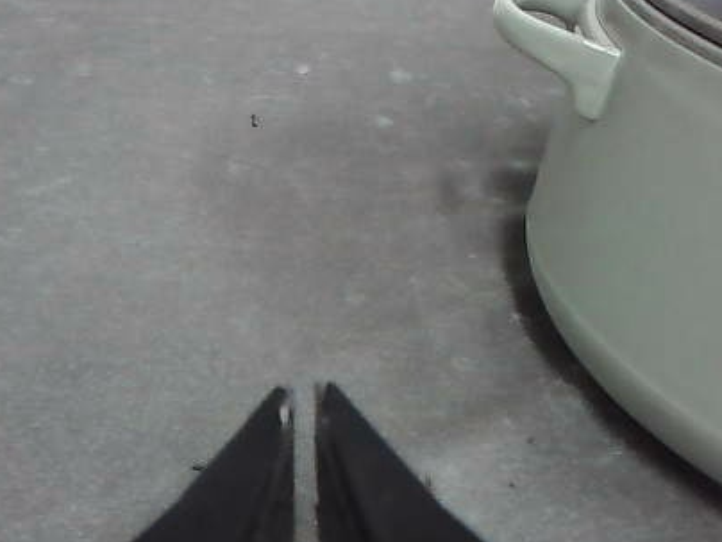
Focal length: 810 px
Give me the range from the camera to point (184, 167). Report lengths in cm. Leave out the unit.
41
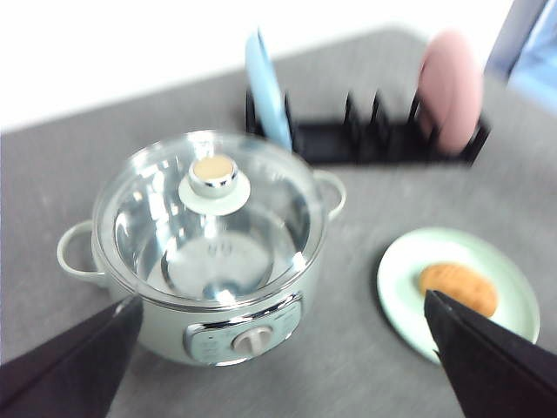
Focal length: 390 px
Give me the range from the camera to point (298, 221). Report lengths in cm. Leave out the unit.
47
